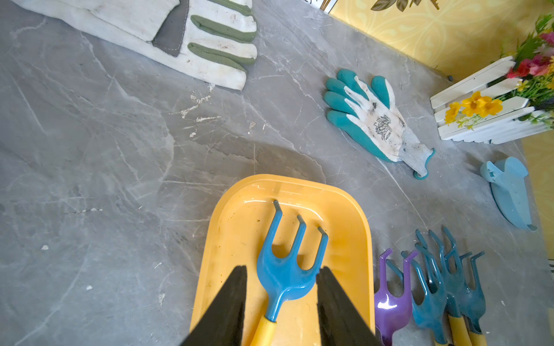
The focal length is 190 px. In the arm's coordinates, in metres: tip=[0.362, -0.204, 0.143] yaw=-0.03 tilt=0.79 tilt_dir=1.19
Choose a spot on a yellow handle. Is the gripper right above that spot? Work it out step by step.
Yellow handle: pixel (264, 333)
Spot straight below the gripper: (238, 246)
Error right in the image ≈ 0.027 m
Error up in the image ≈ -0.075 m
Image right, in the arm's axes = (cos(yaw), sin(yaw)) = (cos(-0.03), sin(-0.03)) = (1.000, -0.030)
Image up, in the arm's axes = (-sin(yaw), cos(yaw)) = (0.030, 1.000)
Move = error right · image right + error up · image up = 0.027 · (1.000, -0.030) + (-0.075) · (0.030, 1.000) = (0.025, -0.076) m
Target = tip + move = (0.362, -0.204) + (0.025, -0.076) = (0.387, -0.280) m
Distance to move = √(0.025² + (-0.076)²) = 0.080 m
Lined up (within 0.02 m)? 0.080 ≥ 0.02, so no
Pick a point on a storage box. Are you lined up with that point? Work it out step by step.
Storage box: pixel (233, 227)
Spot straight below the gripper: (238, 246)
Error right in the image ≈ -0.007 m
Error up in the image ≈ 0.020 m
Image right, in the arm's axes = (cos(yaw), sin(yaw)) = (cos(-0.03), sin(-0.03)) = (1.000, -0.030)
Image up, in the arm's axes = (-sin(yaw), cos(yaw)) = (0.030, 1.000)
Move = error right · image right + error up · image up = -0.007 · (1.000, -0.030) + 0.020 · (0.030, 1.000) = (-0.006, 0.020) m
Target = tip + move = (0.362, -0.204) + (-0.006, 0.020) = (0.356, -0.184) m
Distance to move = √((-0.006)² + 0.020²) = 0.021 m
Lined up (within 0.02 m)? 0.021 ≥ 0.02, so no
